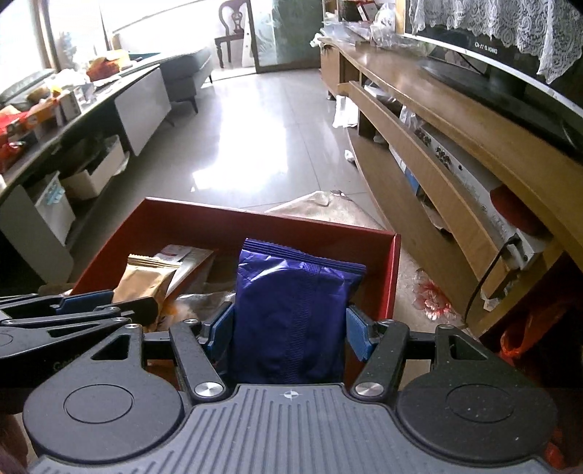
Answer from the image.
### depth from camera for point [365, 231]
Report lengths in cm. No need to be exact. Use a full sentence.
Point [365, 231] sits 22 cm from the camera.

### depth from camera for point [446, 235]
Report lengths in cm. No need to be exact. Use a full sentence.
Point [446, 235] sits 50 cm from the camera.

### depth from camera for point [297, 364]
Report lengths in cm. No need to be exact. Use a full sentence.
Point [297, 364] sits 12 cm from the camera.

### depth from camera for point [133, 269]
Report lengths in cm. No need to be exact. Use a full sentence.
Point [133, 269] sits 19 cm from the camera.

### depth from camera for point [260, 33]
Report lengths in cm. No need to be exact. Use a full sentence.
Point [260, 33] sits 191 cm from the camera.

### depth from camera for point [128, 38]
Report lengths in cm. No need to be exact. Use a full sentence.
Point [128, 38] sits 223 cm from the camera.

